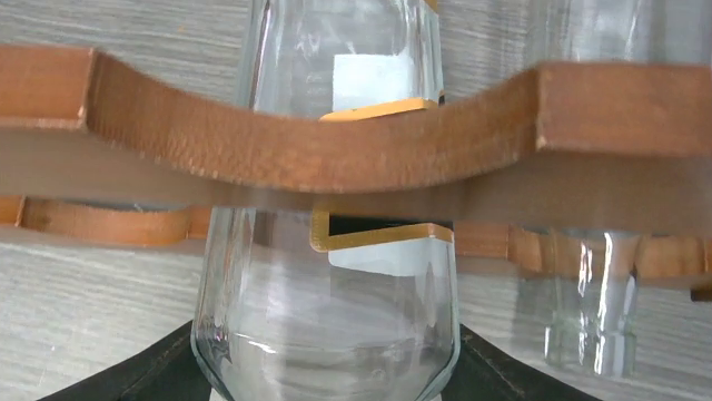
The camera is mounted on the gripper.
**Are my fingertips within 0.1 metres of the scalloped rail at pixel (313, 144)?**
yes

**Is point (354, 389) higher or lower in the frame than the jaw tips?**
lower

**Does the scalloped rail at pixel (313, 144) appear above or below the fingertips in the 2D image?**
above

